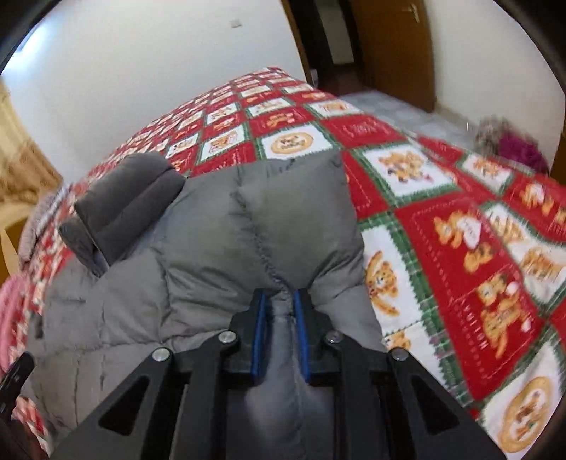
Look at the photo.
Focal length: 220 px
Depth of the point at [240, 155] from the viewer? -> 25.8 centimeters
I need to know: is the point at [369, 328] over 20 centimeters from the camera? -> No
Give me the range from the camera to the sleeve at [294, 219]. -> 11.2 centimeters
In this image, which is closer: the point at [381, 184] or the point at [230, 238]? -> The point at [230, 238]
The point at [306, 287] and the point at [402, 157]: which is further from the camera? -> The point at [402, 157]
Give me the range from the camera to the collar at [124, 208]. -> 16.4 centimeters
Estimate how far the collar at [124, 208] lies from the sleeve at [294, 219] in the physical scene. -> 16.0 centimeters
